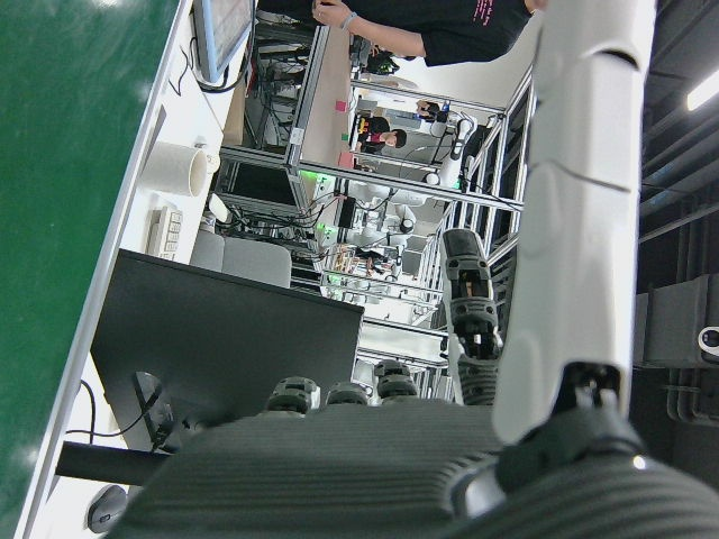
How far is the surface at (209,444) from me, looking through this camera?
about 10.9 cm
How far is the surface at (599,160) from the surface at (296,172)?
about 237.0 cm
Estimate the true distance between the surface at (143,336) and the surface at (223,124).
about 80.5 cm
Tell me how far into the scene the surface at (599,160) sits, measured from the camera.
about 9.2 cm
